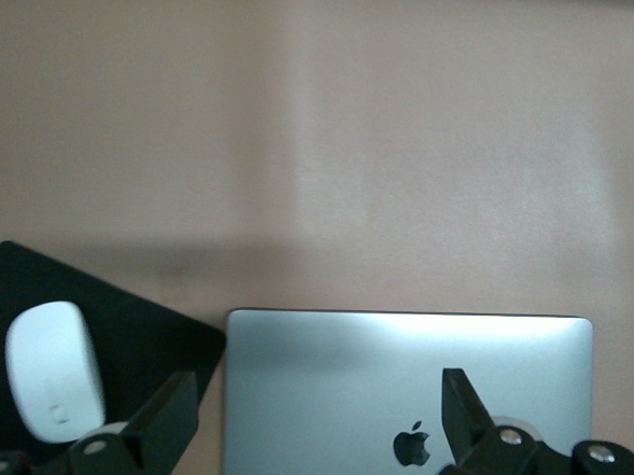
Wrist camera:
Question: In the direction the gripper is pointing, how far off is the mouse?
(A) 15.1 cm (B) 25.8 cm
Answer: A

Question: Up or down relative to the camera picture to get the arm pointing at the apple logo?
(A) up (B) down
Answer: B

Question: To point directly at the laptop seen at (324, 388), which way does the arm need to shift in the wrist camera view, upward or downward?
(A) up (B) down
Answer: B

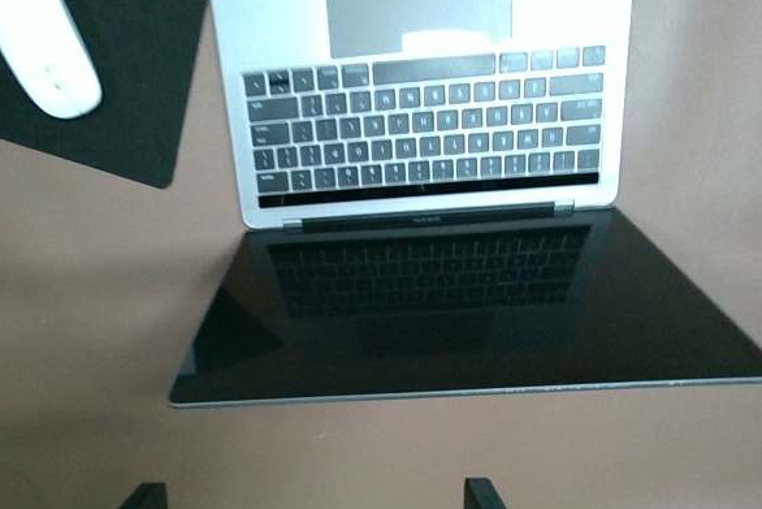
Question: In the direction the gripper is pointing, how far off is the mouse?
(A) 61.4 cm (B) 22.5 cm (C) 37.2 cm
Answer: B

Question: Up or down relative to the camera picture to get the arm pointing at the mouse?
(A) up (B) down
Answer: A

